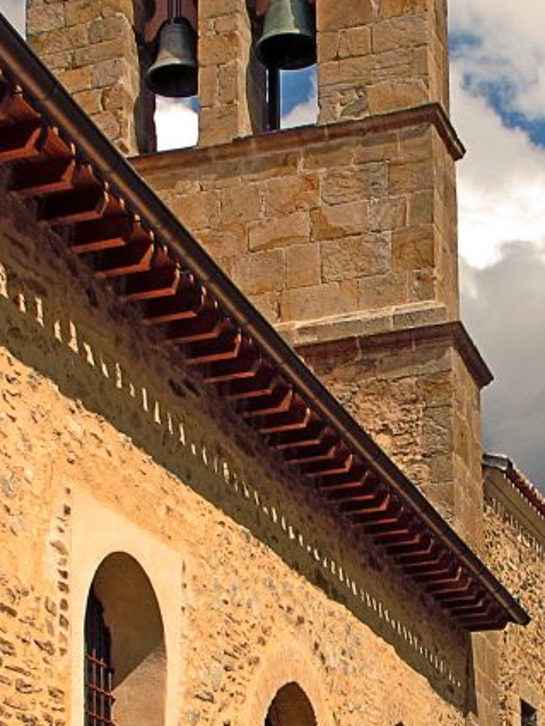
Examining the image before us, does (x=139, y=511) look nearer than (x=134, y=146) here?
Yes

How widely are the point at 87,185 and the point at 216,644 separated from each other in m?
3.57

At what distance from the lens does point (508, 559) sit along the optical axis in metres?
22.4

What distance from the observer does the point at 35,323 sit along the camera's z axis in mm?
10114

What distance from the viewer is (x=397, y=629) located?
55.9ft

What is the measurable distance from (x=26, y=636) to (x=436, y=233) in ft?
35.8

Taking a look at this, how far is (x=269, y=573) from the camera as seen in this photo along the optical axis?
13395 millimetres

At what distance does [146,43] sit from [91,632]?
11343mm

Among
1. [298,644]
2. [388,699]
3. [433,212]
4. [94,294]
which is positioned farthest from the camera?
[433,212]

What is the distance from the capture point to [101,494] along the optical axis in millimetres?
10596

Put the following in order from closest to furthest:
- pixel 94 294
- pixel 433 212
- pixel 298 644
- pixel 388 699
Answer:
pixel 94 294
pixel 298 644
pixel 388 699
pixel 433 212

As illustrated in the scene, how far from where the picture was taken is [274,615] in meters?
13.4

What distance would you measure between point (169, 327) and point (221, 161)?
878 centimetres

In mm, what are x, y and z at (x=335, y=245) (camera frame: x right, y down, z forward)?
(682, -1263, 19979)

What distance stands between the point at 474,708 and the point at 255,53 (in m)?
7.66

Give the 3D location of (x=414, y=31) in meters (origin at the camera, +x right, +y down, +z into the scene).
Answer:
(1.53, -3.55, 20.12)

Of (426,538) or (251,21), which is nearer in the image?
(426,538)

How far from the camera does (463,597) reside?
1870 cm

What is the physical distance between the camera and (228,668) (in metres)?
12.3

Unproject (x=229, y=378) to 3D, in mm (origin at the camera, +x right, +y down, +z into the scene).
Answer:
(-291, 107, 12600)

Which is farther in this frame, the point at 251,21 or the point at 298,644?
the point at 251,21

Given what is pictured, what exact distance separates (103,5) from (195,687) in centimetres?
1106

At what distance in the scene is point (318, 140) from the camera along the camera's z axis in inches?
797
